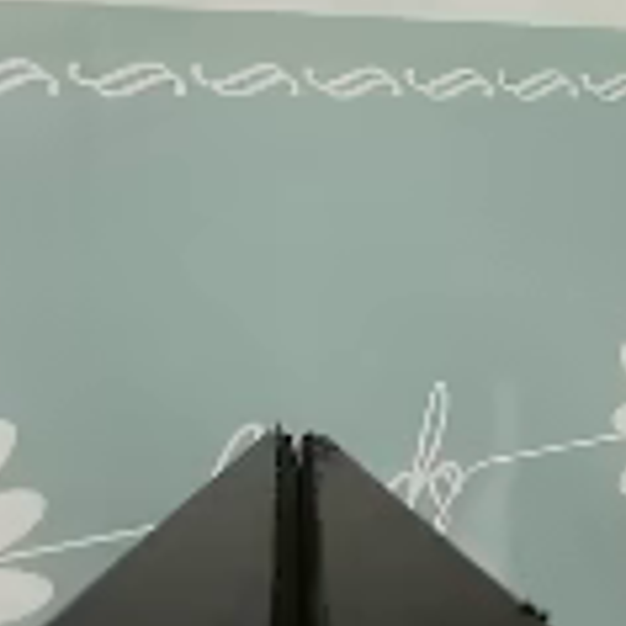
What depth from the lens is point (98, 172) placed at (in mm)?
317

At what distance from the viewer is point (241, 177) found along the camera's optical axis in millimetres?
340

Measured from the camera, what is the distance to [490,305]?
385mm

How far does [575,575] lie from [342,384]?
0.109 m

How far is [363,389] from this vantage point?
14.19 inches

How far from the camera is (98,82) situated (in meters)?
0.317

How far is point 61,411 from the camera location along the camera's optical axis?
313 mm

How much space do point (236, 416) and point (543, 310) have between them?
0.368 ft

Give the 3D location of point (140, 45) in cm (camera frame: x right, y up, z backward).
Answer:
(-4.4, 6.8, -32.3)

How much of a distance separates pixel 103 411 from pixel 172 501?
0.031 meters

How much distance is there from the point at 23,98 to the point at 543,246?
6.70 inches

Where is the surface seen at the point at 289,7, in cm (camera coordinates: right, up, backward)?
(-0.7, 8.4, -34.7)

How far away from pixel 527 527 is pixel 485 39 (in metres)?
0.150

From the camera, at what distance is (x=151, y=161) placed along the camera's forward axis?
12.81 inches

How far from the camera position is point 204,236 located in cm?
33.3

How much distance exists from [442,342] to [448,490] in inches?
1.72

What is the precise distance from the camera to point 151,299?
1.068 ft

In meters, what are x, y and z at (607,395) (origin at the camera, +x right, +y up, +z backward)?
(0.095, -0.027, -0.411)
